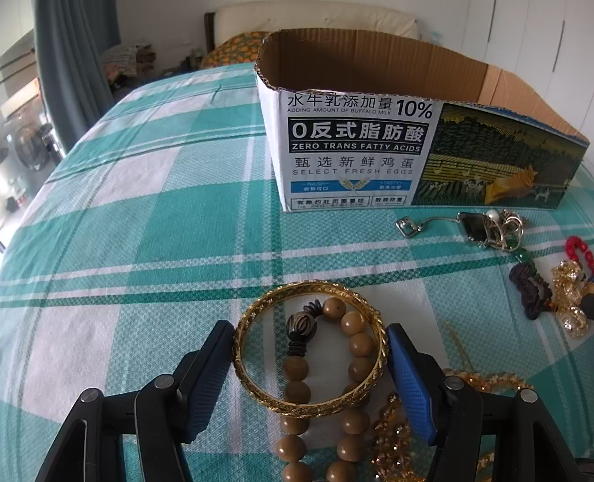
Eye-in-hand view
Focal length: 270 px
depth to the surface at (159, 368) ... 0.109 metres
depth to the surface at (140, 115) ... 0.337 metres
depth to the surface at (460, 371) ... 0.101 metres
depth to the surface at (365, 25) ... 1.673 metres
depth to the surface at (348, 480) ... 0.070 metres
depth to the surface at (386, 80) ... 0.281 metres
